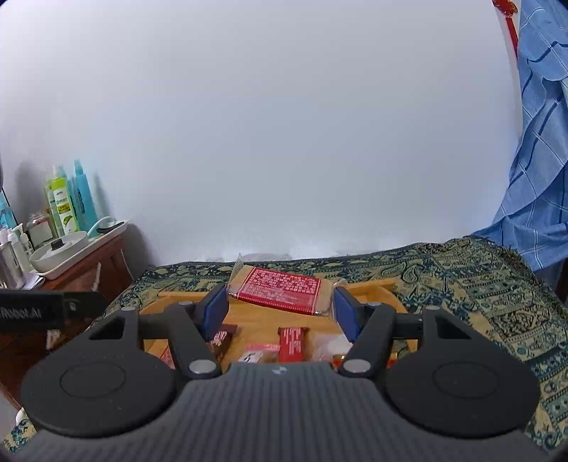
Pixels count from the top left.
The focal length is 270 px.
**Question:** Which vertical rule-of-thirds line is the blue-and-gold patterned cloth @ (x=479, y=295) nearer to: right or left?
**Answer:** right

**Question:** Suppose the planner mirrors the frame horizontally. Which side, right or left, holds the blue-and-gold patterned cloth @ (x=479, y=295)?
**Answer:** left

